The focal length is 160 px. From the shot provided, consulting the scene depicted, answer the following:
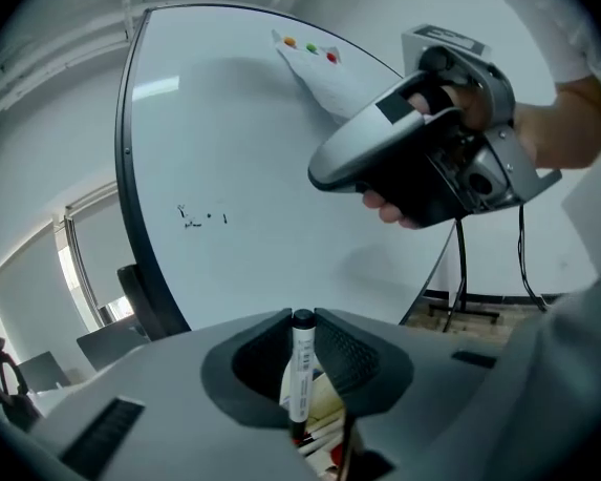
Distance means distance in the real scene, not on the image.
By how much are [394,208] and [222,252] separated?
0.16 m

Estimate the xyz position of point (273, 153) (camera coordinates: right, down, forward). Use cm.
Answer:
(-3.4, -10.6, 17.7)

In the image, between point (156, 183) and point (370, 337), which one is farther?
point (156, 183)

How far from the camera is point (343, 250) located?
22.4cm

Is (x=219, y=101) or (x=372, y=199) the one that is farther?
(x=219, y=101)

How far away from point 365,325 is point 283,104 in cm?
27.4

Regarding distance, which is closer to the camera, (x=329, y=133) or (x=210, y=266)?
(x=210, y=266)

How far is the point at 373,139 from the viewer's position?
7.3 centimetres

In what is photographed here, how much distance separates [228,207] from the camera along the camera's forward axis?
15.2 cm

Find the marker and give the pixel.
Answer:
(298, 381)

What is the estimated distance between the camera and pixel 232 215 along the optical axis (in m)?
0.15

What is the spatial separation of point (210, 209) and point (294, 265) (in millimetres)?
110

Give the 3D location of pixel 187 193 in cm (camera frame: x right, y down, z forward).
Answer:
(-11.2, -4.5, 13.2)

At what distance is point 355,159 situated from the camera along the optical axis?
82 mm

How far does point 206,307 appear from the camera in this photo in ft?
0.45

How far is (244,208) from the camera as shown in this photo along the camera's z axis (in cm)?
16.0

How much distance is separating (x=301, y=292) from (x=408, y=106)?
197 millimetres

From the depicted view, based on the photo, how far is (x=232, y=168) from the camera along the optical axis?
0.15 meters
